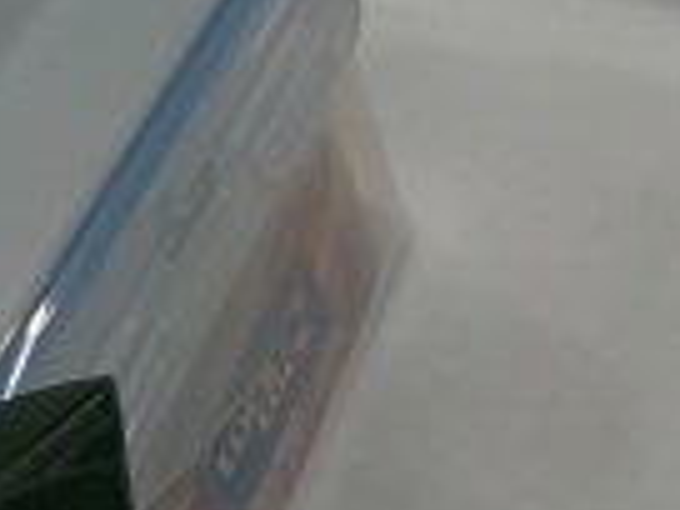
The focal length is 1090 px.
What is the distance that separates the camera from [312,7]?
144mm

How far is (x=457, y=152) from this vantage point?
0.203m

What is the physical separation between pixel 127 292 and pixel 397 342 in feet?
0.220

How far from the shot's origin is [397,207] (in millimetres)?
198

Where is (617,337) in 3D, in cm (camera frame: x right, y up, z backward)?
(4.4, -1.3, -16.7)

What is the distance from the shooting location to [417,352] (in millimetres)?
177

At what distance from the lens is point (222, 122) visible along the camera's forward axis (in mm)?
131

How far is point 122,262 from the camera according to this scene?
0.119 meters

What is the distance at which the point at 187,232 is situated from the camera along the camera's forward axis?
127 millimetres

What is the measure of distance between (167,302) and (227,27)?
3.3 cm

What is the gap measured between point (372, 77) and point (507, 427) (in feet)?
0.287

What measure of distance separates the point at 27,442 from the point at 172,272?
0.149 feet

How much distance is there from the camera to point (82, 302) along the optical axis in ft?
0.381

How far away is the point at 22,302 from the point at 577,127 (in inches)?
4.49

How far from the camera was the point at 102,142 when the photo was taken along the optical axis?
12.8 cm

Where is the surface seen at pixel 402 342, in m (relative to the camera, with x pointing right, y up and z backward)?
(0.011, -0.014, -0.179)

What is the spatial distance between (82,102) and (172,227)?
0.019 metres

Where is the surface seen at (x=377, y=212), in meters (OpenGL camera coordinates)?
(0.007, 0.007, -0.198)
